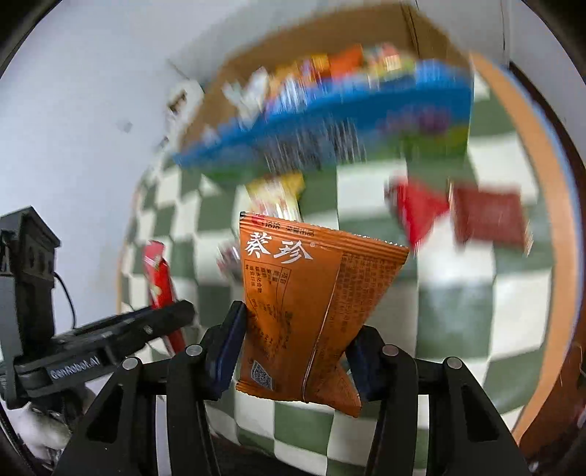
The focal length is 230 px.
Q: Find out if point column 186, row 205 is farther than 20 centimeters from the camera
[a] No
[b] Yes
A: b
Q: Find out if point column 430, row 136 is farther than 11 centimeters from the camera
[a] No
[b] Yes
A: b
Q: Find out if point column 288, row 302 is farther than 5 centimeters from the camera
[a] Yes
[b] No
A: a
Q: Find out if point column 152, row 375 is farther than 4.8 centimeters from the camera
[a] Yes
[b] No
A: a
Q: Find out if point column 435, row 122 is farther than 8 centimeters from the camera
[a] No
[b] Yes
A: b
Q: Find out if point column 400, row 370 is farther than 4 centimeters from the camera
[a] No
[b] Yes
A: b
